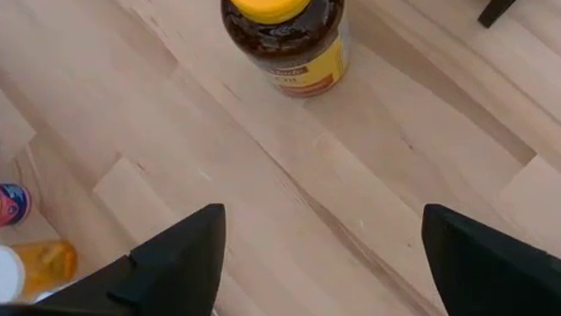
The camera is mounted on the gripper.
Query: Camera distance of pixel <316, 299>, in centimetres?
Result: 31 cm
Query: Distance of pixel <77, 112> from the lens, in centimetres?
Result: 37 cm
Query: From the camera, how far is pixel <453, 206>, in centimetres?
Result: 30 cm
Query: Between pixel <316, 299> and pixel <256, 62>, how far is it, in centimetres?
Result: 19 cm
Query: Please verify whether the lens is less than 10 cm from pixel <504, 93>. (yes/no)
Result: no
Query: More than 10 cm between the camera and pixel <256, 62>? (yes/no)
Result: yes
